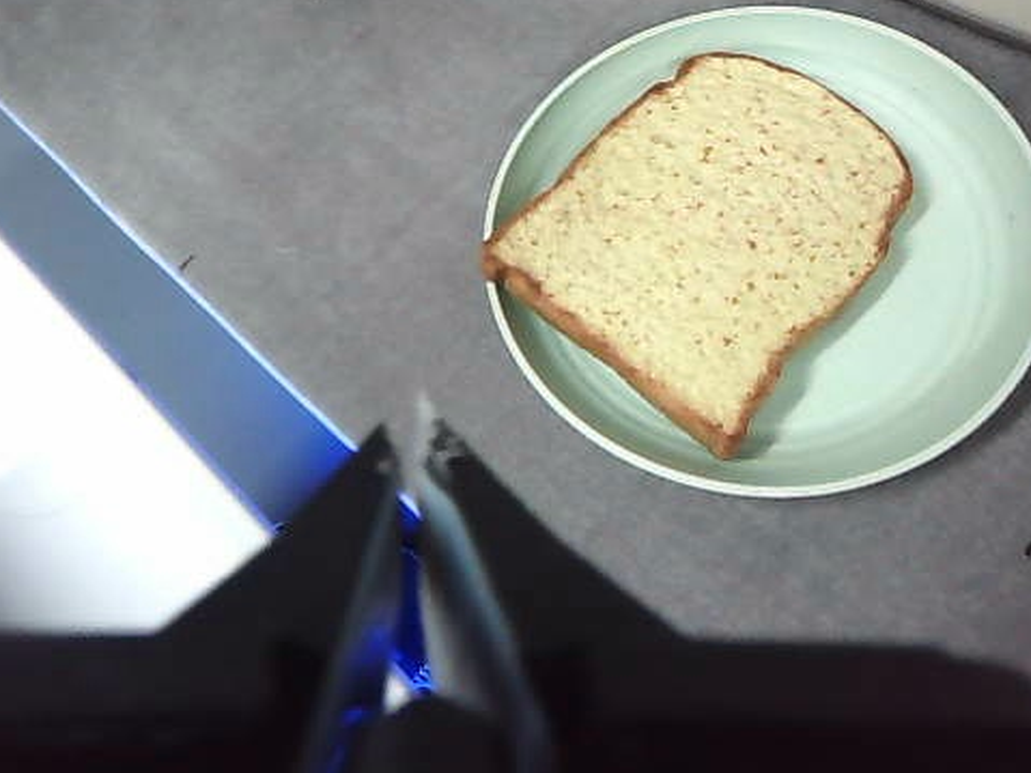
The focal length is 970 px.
(1) The bread @ (732, 207) — how wide is it in reality? No need to be exact.
Solution: Approximately 11 cm.
(2) Compute the depth of the mint-green plate @ (924, 354) in camera coordinates. No need to be exact.
Solution: Approximately 34 cm.
(3) Compute the norm of the vector from the bread @ (732, 207) to the mint-green plate @ (924, 354). No need to be exact.
Solution: Approximately 8 cm.
